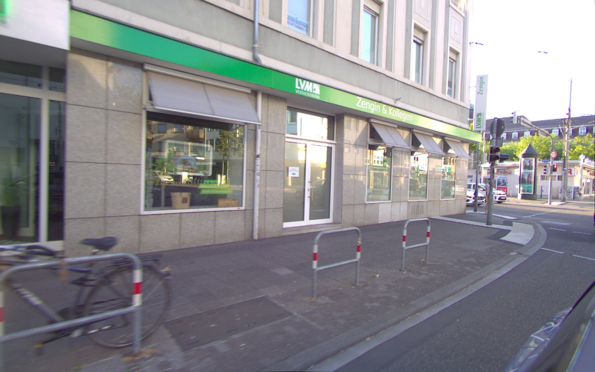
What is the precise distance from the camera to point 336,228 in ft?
28.2

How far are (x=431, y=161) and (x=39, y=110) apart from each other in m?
12.1

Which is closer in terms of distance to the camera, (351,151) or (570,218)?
(351,151)

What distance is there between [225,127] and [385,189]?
19.0 feet

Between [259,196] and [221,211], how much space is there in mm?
983

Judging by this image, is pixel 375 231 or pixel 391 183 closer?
pixel 375 231

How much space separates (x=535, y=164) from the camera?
2961cm

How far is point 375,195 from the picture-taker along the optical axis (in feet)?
32.9

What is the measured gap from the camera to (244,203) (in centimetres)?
685

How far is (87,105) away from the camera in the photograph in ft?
16.2

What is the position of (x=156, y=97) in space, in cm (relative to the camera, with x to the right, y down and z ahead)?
(-229, -136, 513)

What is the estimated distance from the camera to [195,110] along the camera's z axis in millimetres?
5404

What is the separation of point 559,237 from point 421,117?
516 cm

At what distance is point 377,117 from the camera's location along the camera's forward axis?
9.62 meters

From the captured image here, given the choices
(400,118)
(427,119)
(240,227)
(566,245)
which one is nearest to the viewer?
(240,227)

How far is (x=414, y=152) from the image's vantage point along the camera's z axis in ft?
41.5

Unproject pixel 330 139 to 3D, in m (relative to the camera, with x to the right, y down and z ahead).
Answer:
(1.07, -1.19, 8.93)

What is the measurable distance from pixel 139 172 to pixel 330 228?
16.4 ft

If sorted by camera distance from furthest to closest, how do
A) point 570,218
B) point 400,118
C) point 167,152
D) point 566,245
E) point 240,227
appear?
point 570,218 → point 400,118 → point 566,245 → point 240,227 → point 167,152

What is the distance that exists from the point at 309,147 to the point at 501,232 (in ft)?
20.7

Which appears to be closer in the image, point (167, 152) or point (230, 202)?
point (167, 152)

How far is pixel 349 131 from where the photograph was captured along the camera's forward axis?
902 cm

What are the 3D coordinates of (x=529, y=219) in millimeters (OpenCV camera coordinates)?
(9753, 1455, 12717)
